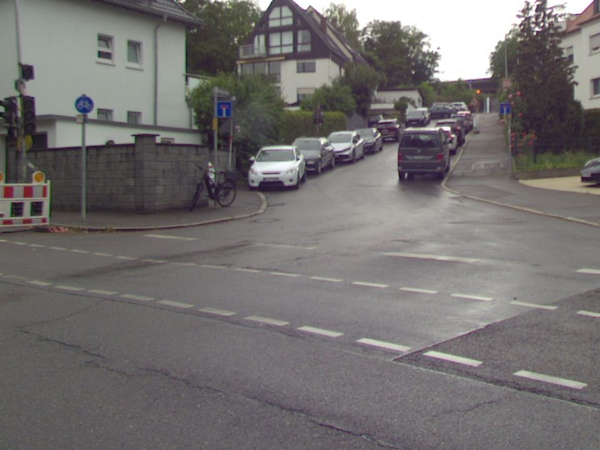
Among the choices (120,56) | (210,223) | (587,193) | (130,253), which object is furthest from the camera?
(120,56)

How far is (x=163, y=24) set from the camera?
97.7 feet

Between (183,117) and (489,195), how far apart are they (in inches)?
618

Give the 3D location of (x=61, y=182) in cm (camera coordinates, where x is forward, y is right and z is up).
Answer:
(2015, -651, 119)

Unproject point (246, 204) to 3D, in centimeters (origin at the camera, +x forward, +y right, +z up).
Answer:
(2131, -155, 63)

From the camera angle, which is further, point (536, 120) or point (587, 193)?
point (536, 120)

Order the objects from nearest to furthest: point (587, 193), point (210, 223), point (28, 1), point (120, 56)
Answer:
1. point (210, 223)
2. point (587, 193)
3. point (28, 1)
4. point (120, 56)

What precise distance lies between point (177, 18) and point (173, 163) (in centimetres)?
1394

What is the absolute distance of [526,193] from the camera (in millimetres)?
20886

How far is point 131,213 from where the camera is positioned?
59.8ft

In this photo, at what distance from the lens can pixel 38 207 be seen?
1847 centimetres

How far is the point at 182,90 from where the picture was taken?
103 feet

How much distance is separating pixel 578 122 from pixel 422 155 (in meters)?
8.40

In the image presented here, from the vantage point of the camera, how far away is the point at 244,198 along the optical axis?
74.6 feet

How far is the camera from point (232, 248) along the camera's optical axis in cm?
1255

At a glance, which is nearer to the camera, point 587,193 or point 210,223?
point 210,223

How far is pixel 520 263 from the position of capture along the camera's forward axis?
30.0 ft

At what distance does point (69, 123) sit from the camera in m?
23.0

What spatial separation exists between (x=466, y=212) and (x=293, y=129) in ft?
62.8

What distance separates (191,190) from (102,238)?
4.50 m

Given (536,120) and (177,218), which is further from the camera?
(536,120)

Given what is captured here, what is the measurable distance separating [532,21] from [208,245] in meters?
23.5

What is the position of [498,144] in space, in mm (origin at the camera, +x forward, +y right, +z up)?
(42547, 12486, 4822)
